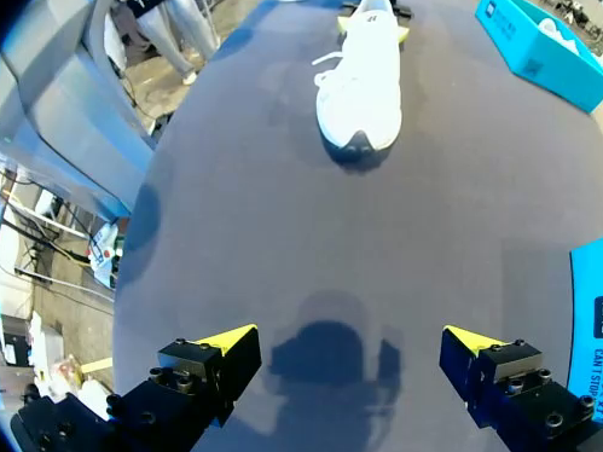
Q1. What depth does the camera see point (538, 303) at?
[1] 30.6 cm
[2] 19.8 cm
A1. [2]

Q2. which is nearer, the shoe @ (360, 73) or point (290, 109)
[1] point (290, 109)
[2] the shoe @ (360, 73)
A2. [2]

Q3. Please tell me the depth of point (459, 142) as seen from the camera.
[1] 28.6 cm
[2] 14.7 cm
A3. [1]

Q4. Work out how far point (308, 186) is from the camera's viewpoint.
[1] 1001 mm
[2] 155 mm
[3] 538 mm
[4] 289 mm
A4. [4]

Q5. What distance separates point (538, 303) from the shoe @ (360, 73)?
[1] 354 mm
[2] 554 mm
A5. [1]

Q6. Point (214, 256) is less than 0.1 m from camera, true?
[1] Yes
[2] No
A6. [2]

